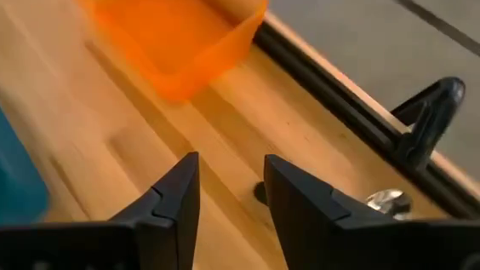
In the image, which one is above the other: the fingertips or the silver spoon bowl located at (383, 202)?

In the image, the fingertips are above the silver spoon bowl located at (383, 202).

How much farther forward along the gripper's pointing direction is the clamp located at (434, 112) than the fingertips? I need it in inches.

I'd say 4.6 inches.

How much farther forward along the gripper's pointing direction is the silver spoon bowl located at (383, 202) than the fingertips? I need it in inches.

I'd say 3.8 inches.

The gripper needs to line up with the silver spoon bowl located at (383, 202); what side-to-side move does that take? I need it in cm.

13.6 centimeters right to line up with the silver spoon bowl located at (383, 202).

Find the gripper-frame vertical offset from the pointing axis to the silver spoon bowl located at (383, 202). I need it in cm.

The TCP, moving up or down in the end effector's frame to center on the silver spoon bowl located at (383, 202), needs to go 9.5 centimeters down.

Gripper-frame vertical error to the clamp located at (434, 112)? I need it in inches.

The up/down offset of the clamp located at (434, 112) from the tool axis, in the gripper's frame, is 0.8 inches down.

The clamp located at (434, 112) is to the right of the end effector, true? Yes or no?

Yes.

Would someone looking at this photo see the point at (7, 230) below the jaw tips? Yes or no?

Yes.

